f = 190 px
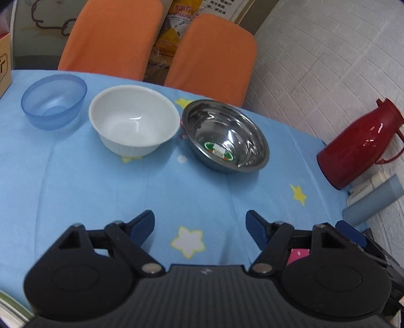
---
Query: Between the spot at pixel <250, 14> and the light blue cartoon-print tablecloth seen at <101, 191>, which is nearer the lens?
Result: the light blue cartoon-print tablecloth seen at <101, 191>
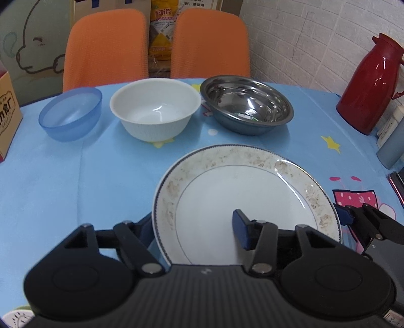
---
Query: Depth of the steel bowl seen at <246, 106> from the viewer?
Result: 11.9in
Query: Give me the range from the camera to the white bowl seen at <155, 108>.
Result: 10.5in
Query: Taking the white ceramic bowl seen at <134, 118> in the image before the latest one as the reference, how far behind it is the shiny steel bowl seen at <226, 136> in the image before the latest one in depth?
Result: 2.3in
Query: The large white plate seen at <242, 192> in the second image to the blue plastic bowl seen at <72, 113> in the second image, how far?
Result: 11.1in
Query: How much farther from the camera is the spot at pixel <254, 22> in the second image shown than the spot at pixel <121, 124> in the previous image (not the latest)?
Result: 23.6in
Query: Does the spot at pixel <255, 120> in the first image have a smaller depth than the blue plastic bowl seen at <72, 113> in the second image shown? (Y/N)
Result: N
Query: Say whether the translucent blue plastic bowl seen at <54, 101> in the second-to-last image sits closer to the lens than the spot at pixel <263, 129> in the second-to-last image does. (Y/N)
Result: Y
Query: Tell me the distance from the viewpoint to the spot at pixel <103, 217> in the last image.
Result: 6.3in
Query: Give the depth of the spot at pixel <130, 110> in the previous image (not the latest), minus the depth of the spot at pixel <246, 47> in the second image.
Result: -19.6in
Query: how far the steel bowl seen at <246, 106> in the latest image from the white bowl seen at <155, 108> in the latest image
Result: 5.8in
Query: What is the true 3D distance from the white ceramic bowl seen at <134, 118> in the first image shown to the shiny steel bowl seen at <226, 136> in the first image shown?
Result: 6.0in
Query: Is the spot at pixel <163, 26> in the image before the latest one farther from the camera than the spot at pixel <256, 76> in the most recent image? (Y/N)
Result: N
